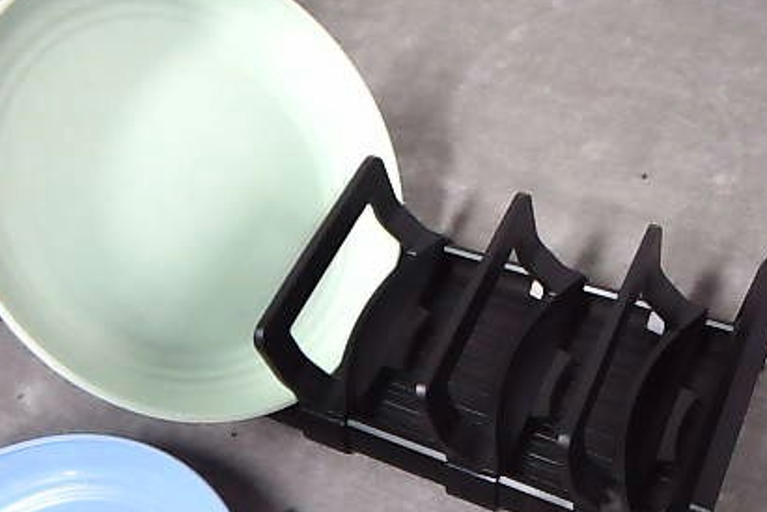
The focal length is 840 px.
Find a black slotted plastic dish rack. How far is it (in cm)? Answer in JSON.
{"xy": [538, 391], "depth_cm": 37.0}
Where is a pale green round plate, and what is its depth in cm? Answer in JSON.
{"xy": [157, 126], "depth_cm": 36.9}
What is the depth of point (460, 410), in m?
0.368
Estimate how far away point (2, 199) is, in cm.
31.6
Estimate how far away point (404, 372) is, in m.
0.393
